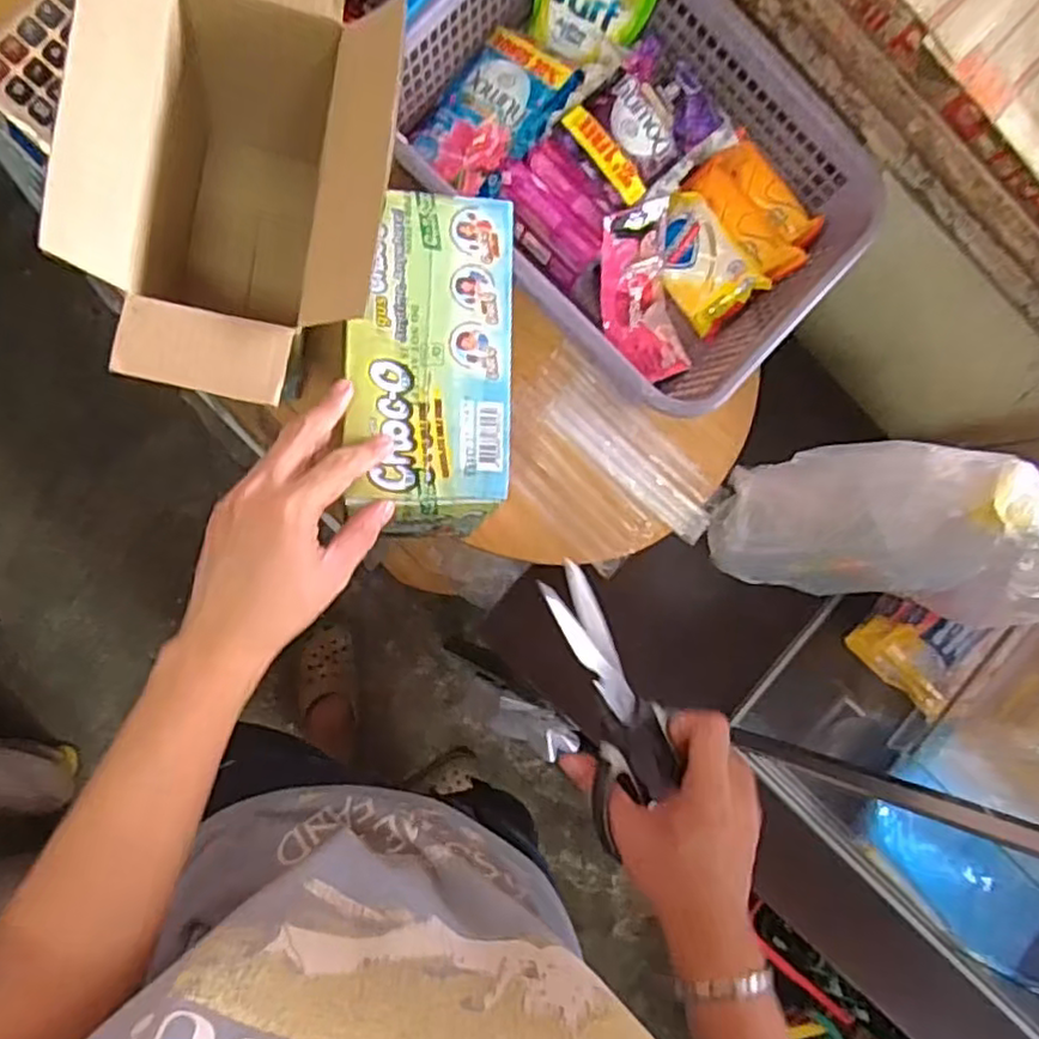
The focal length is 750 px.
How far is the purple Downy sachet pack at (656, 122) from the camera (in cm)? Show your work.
Opposite edges: (587, 174), (694, 78)
True size ≈ 11.0 cm
Size in the image = √((694 - 587)² + (174 - 78)²) = 144 px
Distance from the camera = focal length · true size / size in the image = 750 · 11.0 / 144 = 57.3 cm
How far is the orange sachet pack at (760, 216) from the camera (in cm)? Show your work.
Opposite edges: (707, 156), (806, 261)
True size ≈ 11.7 cm
Size in the image = √((806 - 707)² + (261 - 156)²) = 144 px
Distance from the camera = focal length · true size / size in the image = 750 · 11.7 / 144 = 60.9 cm
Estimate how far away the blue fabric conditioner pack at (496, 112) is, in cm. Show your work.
Opposite edges: (544, 51), (440, 178)
True size ≈ 12.8 cm
Size in the image = √((544 - 440)² + (178 - 51)²) = 164 px
Distance from the camera = focal length · true size / size in the image = 750 · 12.8 / 164 = 58.5 cm
